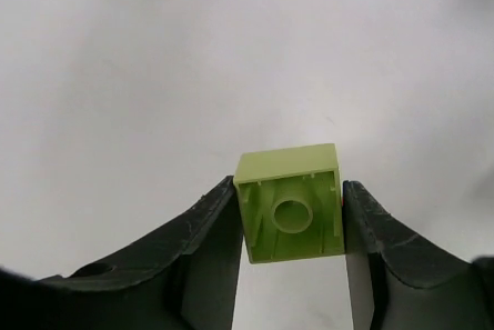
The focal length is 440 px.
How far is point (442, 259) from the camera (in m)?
0.078
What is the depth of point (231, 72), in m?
0.208
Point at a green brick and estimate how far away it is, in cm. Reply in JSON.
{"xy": [288, 187], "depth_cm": 14.4}
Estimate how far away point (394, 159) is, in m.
0.205
